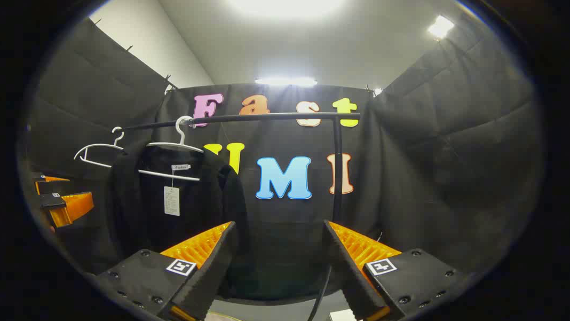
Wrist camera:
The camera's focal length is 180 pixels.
Find the distance between pixel (x=276, y=96) and the camera.
1.22 m.
Which object, pixel (x=255, y=185) or pixel (x=319, y=79), has more distance to the camera?
Pixel (x=319, y=79).
How far does pixel (x=218, y=48) lie from the point of view of this shot?
2.00 m.
Any idea how far pixel (x=255, y=185) is from pixel (x=276, y=96)?
0.76 m.
